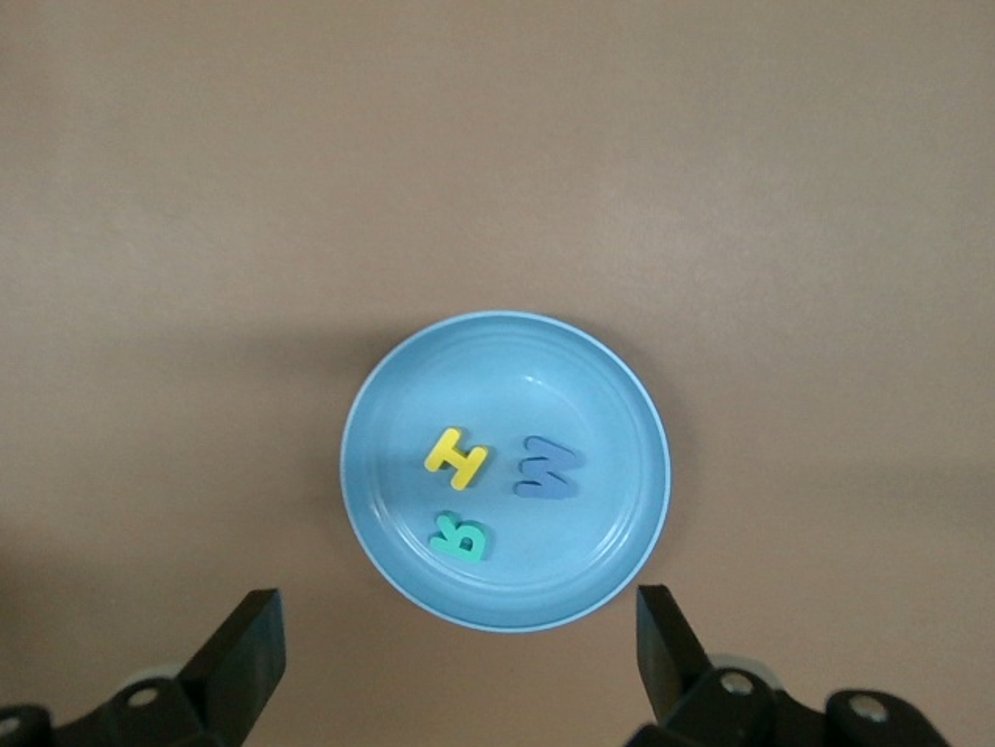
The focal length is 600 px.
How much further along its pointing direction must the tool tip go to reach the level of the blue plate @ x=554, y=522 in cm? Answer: roughly 20.6 centimetres
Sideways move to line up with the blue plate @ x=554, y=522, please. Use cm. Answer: 4.6 centimetres to the right
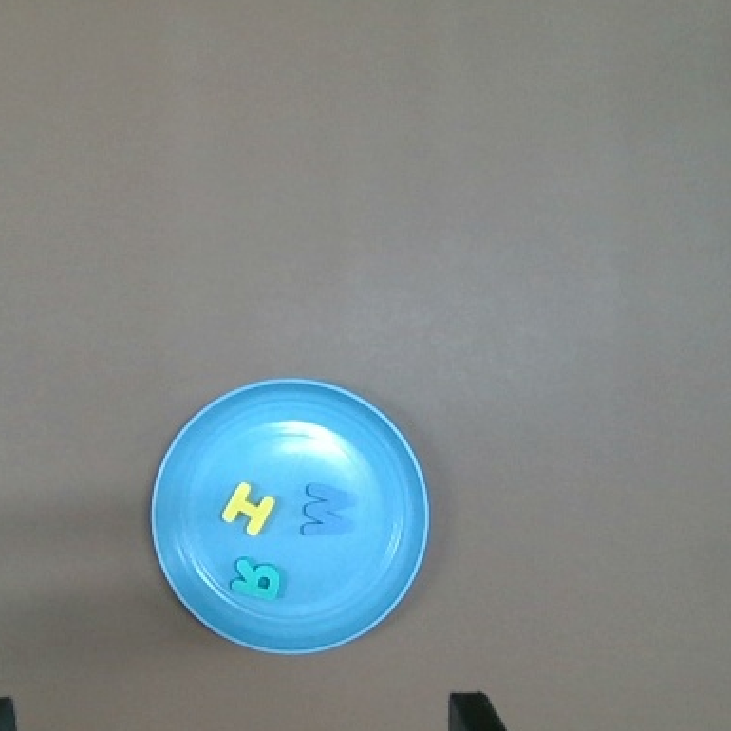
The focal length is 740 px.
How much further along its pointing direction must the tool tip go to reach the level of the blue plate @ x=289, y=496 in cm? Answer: roughly 37.6 centimetres
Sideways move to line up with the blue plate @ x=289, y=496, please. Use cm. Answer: 1.9 centimetres to the right
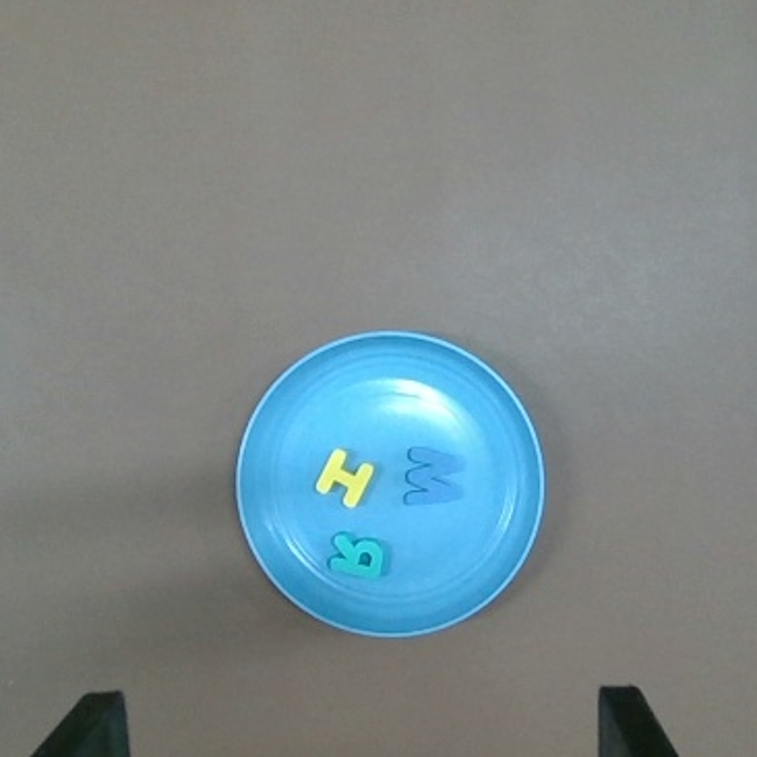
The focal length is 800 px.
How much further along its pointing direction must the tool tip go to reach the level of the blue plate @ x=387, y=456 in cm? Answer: roughly 36.6 centimetres
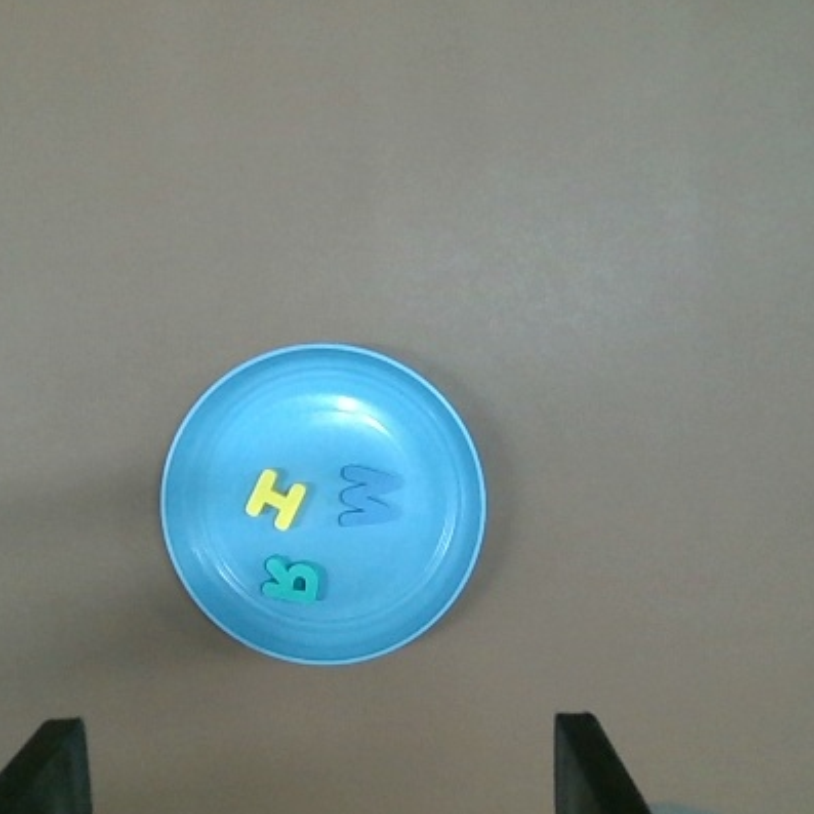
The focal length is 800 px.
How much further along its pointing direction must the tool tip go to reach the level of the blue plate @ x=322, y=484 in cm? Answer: roughly 33.6 centimetres
